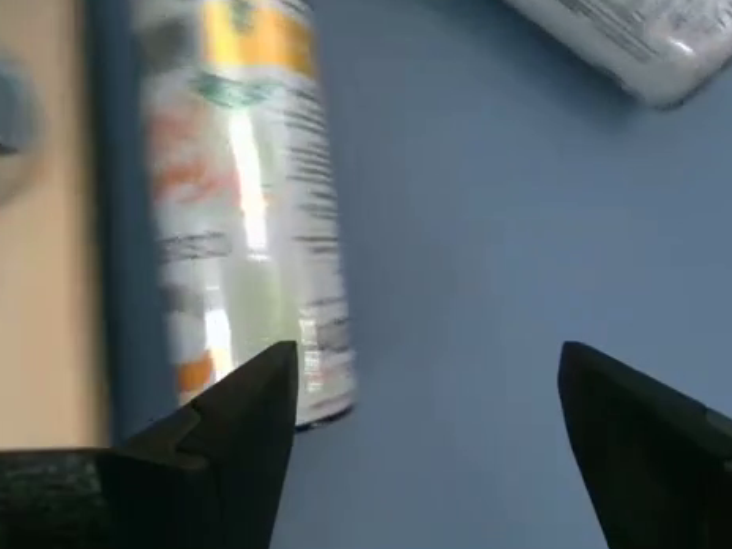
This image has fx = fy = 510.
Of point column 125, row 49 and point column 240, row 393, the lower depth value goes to point column 240, row 393.
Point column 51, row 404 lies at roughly sixteen centimetres from the camera.
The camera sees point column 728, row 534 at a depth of six centimetres.
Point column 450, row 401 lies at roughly twenty-one centimetres from the camera.
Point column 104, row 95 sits nineteen centimetres from the camera.
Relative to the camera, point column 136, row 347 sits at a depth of nineteen centimetres.
